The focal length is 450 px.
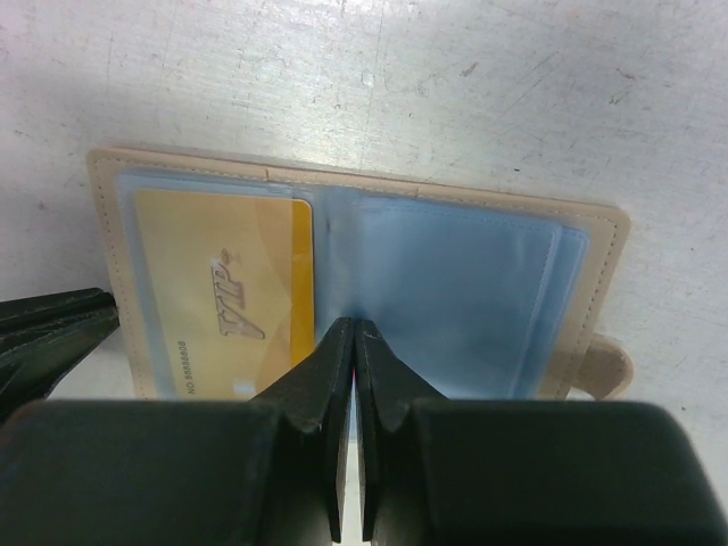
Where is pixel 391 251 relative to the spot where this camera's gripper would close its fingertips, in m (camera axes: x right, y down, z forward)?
(0.012, -0.025, -0.015)

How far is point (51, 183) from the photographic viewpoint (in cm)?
14.8

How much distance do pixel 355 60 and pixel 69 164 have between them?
0.099 meters

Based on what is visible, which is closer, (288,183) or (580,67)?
(580,67)

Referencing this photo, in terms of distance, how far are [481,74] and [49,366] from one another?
0.522 feet

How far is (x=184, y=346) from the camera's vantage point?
0.537ft

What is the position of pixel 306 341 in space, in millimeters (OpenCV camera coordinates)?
(-19, 24, 154)

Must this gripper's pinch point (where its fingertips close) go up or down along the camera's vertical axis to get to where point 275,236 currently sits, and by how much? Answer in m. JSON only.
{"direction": "up", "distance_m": 0.030}

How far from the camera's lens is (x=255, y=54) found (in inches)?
4.65

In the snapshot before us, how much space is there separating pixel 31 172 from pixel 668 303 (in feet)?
0.675

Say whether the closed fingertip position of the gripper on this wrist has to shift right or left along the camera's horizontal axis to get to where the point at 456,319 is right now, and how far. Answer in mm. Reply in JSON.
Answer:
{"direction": "right", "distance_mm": 33}

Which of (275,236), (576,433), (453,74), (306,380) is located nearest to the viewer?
(576,433)

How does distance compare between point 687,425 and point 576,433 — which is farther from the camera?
point 687,425

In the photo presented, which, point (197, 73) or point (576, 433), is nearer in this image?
point (576, 433)

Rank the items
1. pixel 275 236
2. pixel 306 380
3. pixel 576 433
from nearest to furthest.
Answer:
pixel 576 433 → pixel 306 380 → pixel 275 236

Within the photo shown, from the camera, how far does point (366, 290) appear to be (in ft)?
0.465

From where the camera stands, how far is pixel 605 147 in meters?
0.114

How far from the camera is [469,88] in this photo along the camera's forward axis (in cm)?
11.3

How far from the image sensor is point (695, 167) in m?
0.113

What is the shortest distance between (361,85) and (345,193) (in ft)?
0.096

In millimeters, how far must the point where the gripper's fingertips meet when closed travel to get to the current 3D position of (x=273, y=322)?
27

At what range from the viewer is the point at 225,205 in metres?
0.136

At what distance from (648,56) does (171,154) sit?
0.426ft

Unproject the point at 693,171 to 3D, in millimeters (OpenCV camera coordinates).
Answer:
(85, -26, 113)

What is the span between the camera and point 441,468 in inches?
1.28

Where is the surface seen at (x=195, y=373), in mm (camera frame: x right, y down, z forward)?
(-63, 39, 169)
